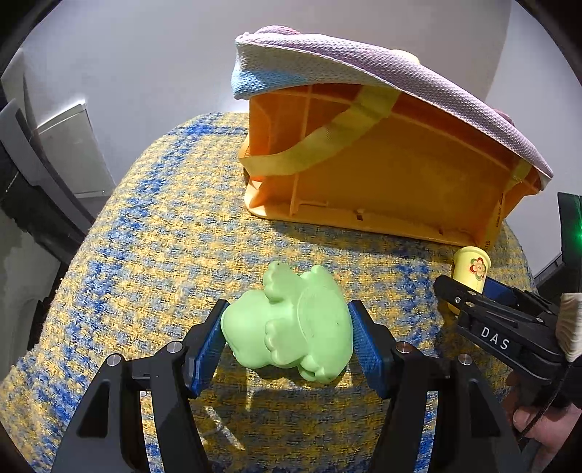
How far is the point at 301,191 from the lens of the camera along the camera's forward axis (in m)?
0.179

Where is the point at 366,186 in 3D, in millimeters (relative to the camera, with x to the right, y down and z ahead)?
(63, -50, 169)

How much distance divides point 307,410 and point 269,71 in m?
0.191

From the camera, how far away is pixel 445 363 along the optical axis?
6.3 centimetres

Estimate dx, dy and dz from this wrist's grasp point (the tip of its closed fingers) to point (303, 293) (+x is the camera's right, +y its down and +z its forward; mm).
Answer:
(7, -14, -31)

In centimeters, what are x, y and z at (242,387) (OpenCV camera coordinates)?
(-2.8, 8.3, 11.2)

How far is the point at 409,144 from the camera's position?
13.1 cm

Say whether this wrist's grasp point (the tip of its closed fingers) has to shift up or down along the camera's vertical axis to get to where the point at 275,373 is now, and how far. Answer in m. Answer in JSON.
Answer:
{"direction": "down", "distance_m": 0.041}

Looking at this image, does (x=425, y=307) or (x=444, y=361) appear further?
(x=425, y=307)

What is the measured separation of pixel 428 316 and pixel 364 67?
17.7 cm

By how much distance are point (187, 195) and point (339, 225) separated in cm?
13.9

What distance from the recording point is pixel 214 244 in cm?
16.4

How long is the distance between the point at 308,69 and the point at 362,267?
142 millimetres

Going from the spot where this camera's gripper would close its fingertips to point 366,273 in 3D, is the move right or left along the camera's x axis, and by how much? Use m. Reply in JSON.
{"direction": "right", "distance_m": 0.060}

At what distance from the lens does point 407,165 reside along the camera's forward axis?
146 millimetres

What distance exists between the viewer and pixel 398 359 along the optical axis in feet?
0.217

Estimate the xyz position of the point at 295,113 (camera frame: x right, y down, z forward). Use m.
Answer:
(0.004, -0.082, 0.118)

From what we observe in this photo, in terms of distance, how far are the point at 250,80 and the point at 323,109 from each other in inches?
1.83

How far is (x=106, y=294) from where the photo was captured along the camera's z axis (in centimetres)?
12.6

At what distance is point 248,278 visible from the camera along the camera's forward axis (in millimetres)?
153

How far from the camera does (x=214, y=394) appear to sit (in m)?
0.107

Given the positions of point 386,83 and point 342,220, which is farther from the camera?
point 342,220

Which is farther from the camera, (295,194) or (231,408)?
(295,194)

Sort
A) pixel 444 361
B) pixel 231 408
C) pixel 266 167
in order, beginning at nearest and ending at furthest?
pixel 444 361 → pixel 231 408 → pixel 266 167

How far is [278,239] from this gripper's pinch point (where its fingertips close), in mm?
60

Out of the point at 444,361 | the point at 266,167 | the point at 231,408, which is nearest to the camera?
the point at 444,361

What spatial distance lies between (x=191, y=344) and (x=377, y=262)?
0.148 metres
